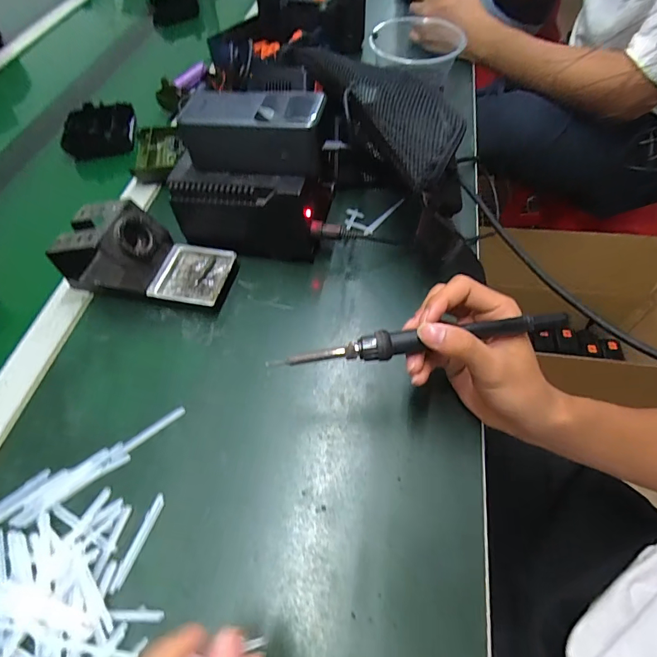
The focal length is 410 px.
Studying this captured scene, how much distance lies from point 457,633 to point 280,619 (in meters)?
0.116

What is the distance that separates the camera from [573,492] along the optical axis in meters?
0.417

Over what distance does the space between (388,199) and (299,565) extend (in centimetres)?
41.8

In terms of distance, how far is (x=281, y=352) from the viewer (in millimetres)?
385

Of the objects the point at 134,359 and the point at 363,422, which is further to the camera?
the point at 134,359

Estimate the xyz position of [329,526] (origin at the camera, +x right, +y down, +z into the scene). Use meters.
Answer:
(0.001, 0.144, 0.298)

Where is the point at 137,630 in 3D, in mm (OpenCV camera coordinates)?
(-124, 196, 265)

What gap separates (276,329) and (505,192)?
1.947 ft

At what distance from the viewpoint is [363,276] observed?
421mm

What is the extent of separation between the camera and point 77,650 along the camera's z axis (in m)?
0.256

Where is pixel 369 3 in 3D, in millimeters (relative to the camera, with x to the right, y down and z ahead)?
(69, -543, 684)

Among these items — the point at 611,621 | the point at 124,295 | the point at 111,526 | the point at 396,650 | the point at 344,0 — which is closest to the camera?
the point at 396,650

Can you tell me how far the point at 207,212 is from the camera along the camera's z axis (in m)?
0.413

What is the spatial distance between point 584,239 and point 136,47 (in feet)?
3.483

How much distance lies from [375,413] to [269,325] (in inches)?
5.28

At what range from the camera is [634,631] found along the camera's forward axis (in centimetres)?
31.8

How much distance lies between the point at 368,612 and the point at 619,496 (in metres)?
0.306

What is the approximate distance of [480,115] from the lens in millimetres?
662

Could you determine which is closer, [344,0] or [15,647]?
[15,647]

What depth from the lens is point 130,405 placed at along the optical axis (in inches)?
14.09

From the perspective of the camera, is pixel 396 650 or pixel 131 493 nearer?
pixel 396 650

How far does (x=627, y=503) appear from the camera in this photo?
0.414 meters

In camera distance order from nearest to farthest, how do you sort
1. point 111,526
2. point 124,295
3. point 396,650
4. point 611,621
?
1. point 396,650
2. point 111,526
3. point 611,621
4. point 124,295
